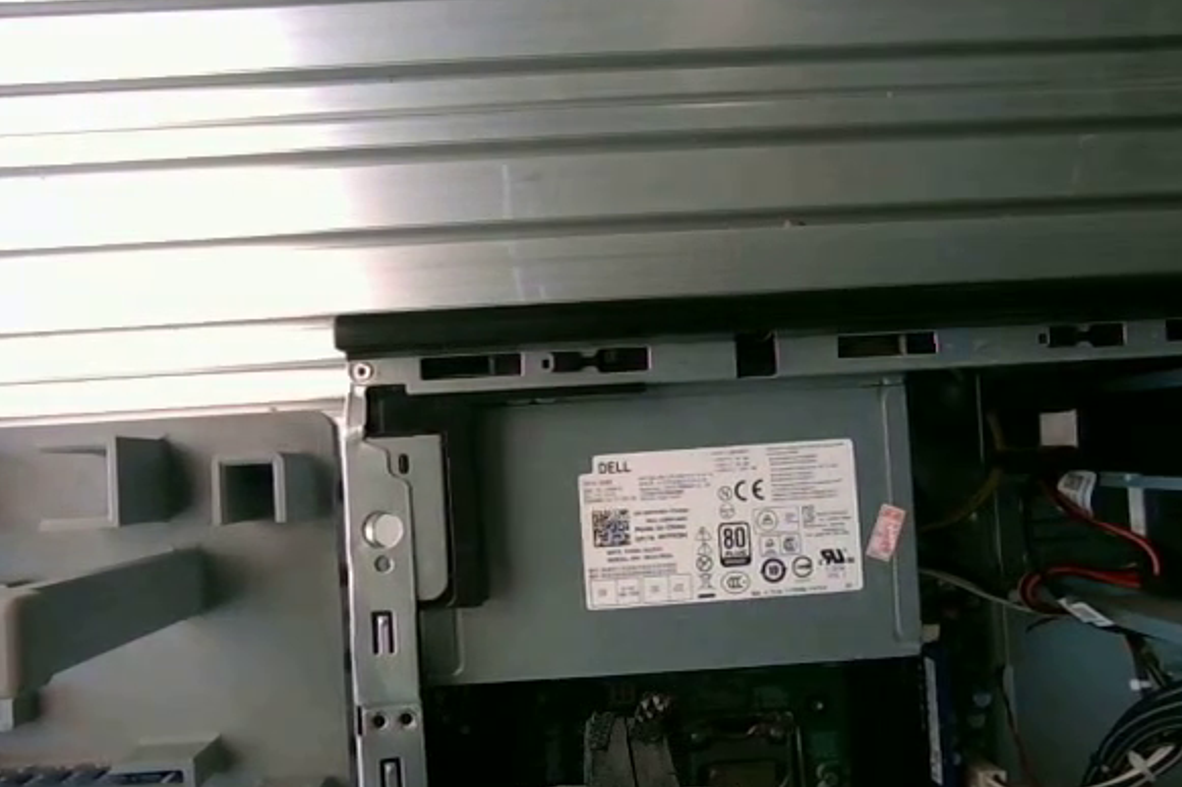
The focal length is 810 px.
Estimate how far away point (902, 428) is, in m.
0.23
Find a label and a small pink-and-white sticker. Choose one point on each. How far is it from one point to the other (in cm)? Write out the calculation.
Label: pixel (721, 523), depth: about 22.4 cm
Small pink-and-white sticker: pixel (885, 529), depth: about 22.4 cm
Gap across the image: about 4.6 cm
Depth gap = 22.4 - 22.4 = 0.0 cm
Distance = sqrt(gap across the image^2 + depth gap^2) = sqrt(4.6^2 + 0.0^2) = 4.6 cm
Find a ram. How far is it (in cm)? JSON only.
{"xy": [19, 771], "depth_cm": 36.2}
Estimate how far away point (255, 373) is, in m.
0.38
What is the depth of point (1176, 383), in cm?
26.7
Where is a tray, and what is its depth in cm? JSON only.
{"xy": [277, 639], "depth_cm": 37.1}
